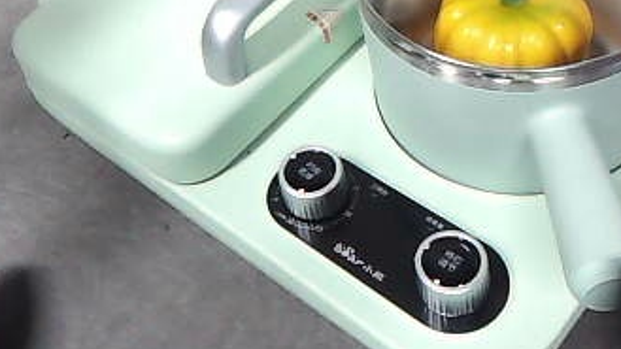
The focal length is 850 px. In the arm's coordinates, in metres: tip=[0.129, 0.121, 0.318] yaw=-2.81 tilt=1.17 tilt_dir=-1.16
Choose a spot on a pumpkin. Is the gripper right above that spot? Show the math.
Pumpkin: at (510, 14)
Spot straight below the gripper: below the picture
Offset right in the picture: about 0.062 m
Offset up in the picture: about 0.267 m
Picture right, in the arm's axes = (cos(yaw), sin(yaw)) = (cos(-2.81), sin(-2.81)) = (-0.946, -0.326)
Picture up, in the arm's axes = (-sin(yaw), cos(yaw)) = (0.326, -0.946)
Move = offset right * picture right + offset up * picture up = 0.062 * (-0.946, -0.326) + 0.267 * (0.326, -0.946) = (0.028, -0.273) m
Target = tip + move = (0.129, 0.121) + (0.028, -0.273) = (0.157, -0.152) m
Distance to move = sqrt(0.028^2 + (-0.273)^2) = 0.274 m
Lined up (within 0.02 m)? 0.274 >= 0.02, so no
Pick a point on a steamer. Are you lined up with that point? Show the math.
Steamer: at (499, 131)
Spot straight below the gripper: below the picture
Offset right in the picture: about 0.046 m
Offset up in the picture: about 0.193 m
Picture right, in the arm's axes = (cos(yaw), sin(yaw)) = (cos(-2.81), sin(-2.81)) = (-0.946, -0.326)
Picture up, in the arm's axes = (-sin(yaw), cos(yaw)) = (0.326, -0.946)
Move = offset right * picture right + offset up * picture up = 0.046 * (-0.946, -0.326) + 0.193 * (0.326, -0.946) = (0.019, -0.198) m
Target = tip + move = (0.129, 0.121) + (0.019, -0.198) = (0.148, -0.077) m
Distance to move = sqrt(0.019^2 + (-0.198)^2) = 0.199 m
Lined up (within 0.02 m)? 0.199 >= 0.02, so no
